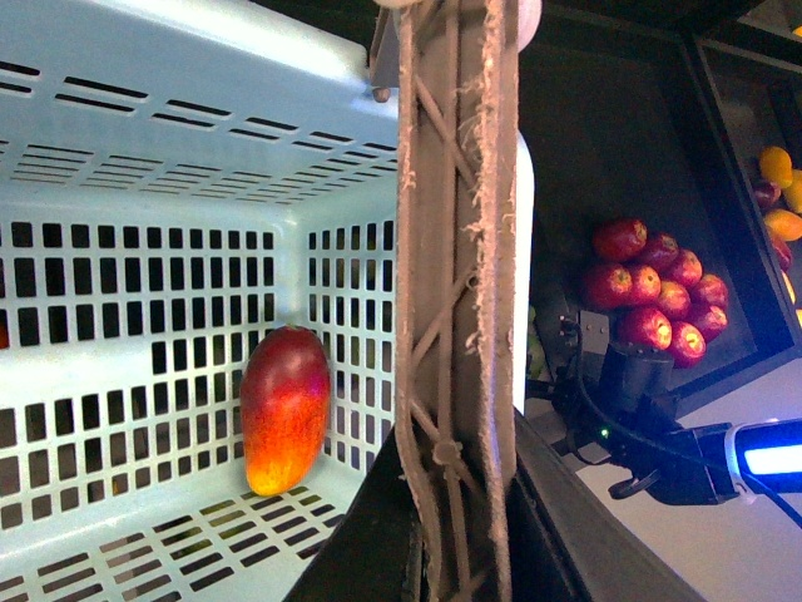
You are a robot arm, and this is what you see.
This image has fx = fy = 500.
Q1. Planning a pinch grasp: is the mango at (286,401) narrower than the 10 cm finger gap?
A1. Yep

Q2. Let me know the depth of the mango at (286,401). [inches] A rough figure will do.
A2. Approximately 13 in

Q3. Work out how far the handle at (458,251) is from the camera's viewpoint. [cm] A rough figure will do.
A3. Approximately 7 cm

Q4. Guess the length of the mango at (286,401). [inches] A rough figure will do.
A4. Approximately 4 in

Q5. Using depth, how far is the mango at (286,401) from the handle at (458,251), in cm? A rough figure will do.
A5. Approximately 28 cm

